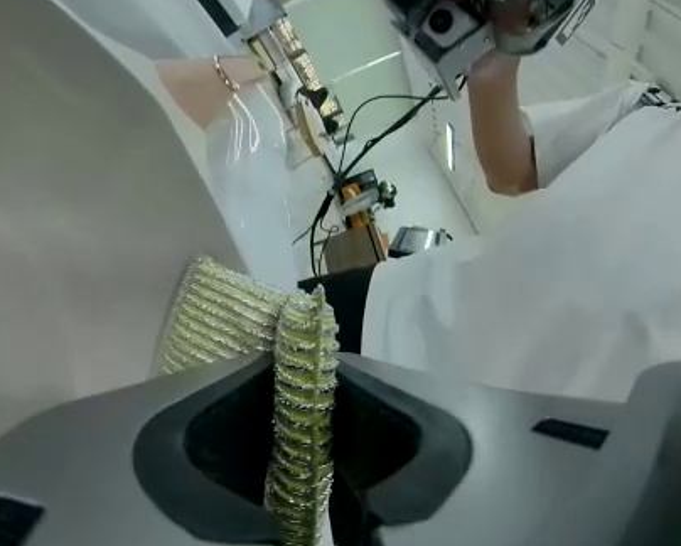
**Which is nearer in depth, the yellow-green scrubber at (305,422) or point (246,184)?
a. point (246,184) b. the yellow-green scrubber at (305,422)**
b

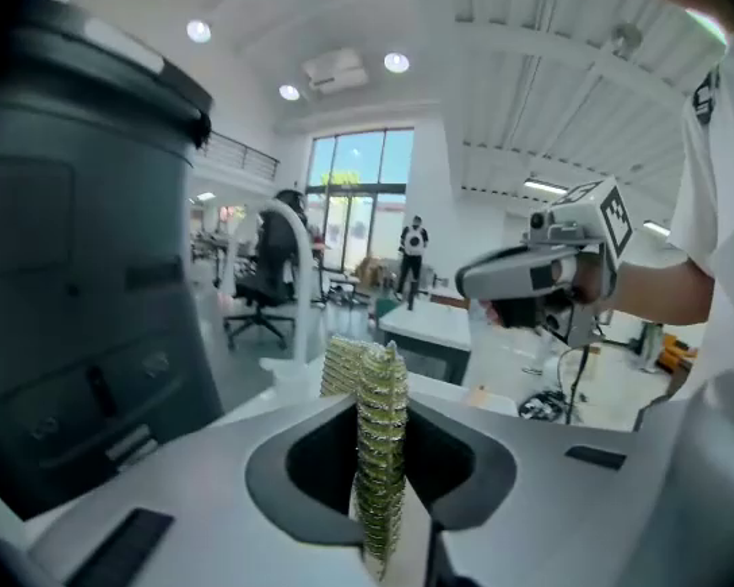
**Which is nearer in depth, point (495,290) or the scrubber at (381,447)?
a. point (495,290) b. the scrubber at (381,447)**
b

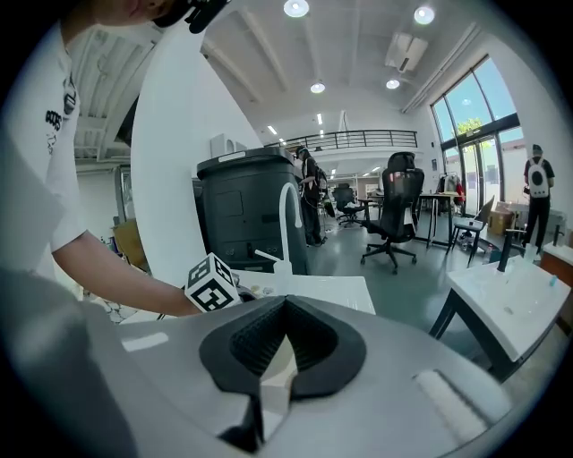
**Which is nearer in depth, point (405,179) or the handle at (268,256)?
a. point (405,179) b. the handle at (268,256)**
b

